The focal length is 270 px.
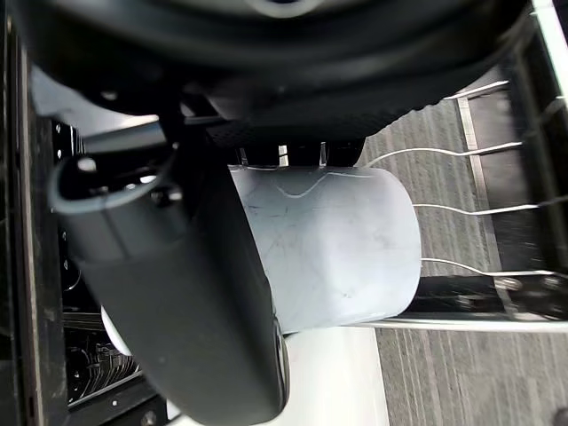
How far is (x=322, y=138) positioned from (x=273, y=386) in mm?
77

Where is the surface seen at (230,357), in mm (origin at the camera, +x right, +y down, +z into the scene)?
(-14, 33, 62)

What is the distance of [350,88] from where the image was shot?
0.163 feet

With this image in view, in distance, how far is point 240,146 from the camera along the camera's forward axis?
9.5 cm

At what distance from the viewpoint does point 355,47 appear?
0.142 feet

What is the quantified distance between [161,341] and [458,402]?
75.0 centimetres

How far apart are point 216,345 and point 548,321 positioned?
0.153 meters

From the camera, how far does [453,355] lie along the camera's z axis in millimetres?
586

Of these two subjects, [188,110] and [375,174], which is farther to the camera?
[375,174]

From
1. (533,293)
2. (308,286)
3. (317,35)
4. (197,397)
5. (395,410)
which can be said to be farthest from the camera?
(395,410)

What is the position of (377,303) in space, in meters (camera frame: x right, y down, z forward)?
(0.034, 0.034, 0.103)

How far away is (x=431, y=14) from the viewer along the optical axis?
0.040 m

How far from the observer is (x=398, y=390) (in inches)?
25.16

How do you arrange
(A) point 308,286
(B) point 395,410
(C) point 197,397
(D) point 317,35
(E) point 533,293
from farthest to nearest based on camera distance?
1. (B) point 395,410
2. (E) point 533,293
3. (A) point 308,286
4. (C) point 197,397
5. (D) point 317,35

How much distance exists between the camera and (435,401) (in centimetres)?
59.8

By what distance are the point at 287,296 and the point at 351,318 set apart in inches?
1.06

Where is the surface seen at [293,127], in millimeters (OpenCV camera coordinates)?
(1, -25, 76)

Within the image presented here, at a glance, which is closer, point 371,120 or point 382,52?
point 382,52

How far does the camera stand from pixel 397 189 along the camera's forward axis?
0.110 meters

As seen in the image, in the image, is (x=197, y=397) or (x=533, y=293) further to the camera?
(x=533, y=293)

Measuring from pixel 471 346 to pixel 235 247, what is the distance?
69.9cm

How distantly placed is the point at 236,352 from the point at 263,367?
0.038ft

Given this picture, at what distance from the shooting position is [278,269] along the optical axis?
9.4 centimetres
